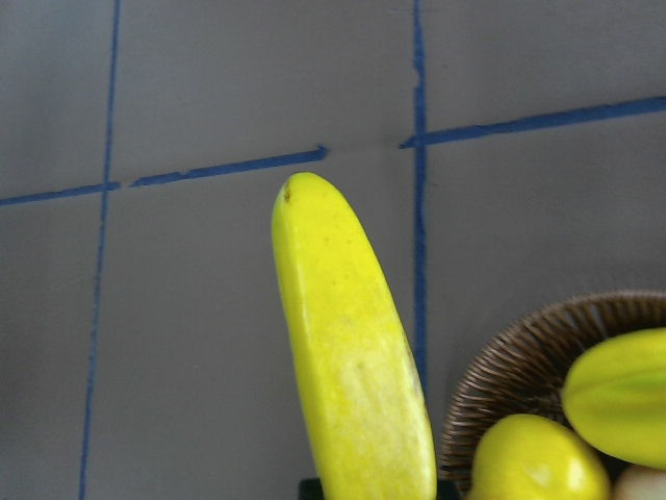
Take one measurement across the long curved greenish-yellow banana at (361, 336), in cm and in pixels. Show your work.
Real size ≈ 3.3 cm
Edges: (292, 352), (402, 328)
Size in pixels = √((402 - 292)² + (352 - 328)²) = 113 px
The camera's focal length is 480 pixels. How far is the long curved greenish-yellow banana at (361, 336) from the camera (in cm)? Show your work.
Depth = focal length × real size / size in pixels = 480 × 3.3 / 113 = 14.0 cm
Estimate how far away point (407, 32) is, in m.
0.406
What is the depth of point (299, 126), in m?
0.451
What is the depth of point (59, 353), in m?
0.590
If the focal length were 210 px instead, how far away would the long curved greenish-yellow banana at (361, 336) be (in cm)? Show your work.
Depth = focal length × real size / size in pixels = 210 × 3.3 / 113 = 6.1 cm
